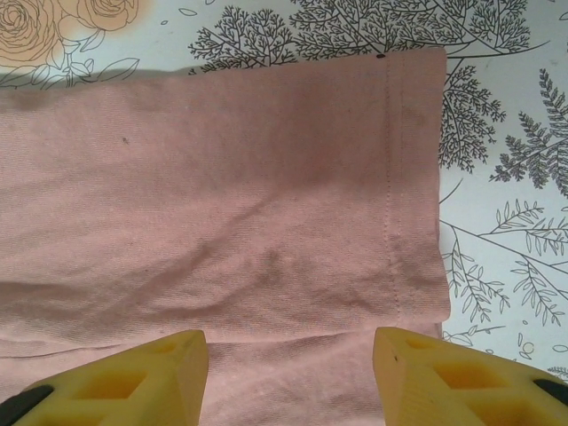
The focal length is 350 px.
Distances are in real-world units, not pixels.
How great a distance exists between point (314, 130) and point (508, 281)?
0.397ft

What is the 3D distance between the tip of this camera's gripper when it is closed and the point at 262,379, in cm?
9.1

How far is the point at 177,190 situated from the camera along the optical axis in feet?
0.515

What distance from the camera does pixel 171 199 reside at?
0.516 ft

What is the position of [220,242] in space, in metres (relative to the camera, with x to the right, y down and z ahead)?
(-0.031, 0.014, 0.163)

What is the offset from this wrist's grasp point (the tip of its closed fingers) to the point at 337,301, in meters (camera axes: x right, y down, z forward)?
(0.023, 0.006, 0.071)

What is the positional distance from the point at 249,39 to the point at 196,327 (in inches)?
5.25

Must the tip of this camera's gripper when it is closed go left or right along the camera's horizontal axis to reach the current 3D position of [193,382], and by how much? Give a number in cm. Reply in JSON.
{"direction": "left", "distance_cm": 2.3}

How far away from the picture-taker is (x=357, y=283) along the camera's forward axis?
165 mm

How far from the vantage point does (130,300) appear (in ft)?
0.538

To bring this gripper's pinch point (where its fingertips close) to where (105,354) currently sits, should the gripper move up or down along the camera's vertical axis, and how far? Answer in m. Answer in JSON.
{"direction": "down", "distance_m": 0.033}

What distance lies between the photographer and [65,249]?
161 millimetres

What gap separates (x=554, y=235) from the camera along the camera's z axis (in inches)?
6.57

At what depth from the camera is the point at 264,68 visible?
0.153 m

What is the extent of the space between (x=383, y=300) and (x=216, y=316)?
3.11 inches

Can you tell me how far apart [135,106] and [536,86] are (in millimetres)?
183

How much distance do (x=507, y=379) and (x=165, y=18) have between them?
17.4 cm

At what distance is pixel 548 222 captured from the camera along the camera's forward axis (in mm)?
166

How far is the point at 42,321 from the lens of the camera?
161 mm

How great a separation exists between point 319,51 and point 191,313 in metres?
0.134

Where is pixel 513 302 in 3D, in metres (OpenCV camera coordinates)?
(0.113, 0.044, 0.170)

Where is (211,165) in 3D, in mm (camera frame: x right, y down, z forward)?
(-34, -21, 156)
